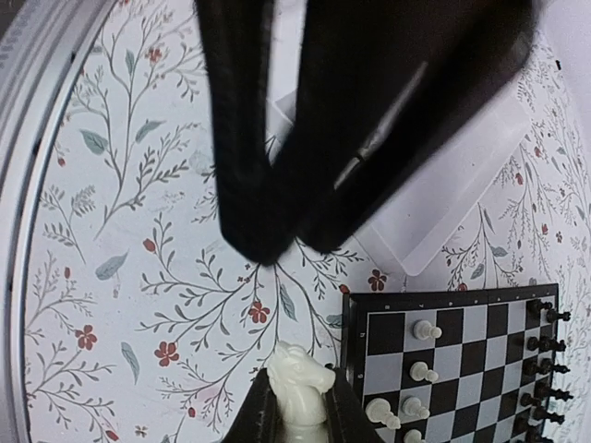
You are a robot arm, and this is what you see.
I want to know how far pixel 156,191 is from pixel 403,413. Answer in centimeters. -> about 25.7 cm
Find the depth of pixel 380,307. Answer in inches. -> about 8.7 in
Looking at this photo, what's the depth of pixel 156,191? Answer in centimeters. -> about 21.4 cm
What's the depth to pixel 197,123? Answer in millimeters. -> about 230 mm
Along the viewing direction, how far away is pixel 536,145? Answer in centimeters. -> about 33.3 cm
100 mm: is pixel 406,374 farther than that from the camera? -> yes
